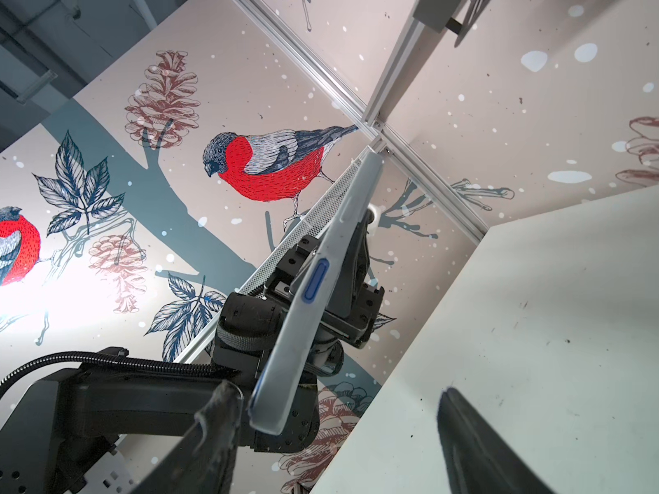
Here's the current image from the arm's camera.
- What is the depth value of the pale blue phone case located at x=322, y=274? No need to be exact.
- Its depth is about 12 cm.
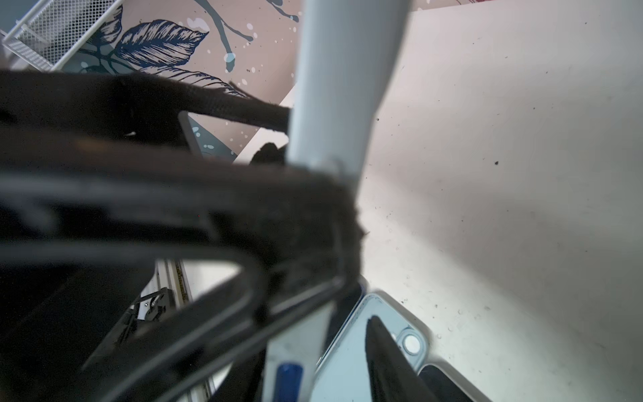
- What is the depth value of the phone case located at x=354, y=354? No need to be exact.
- Its depth is about 24 cm.
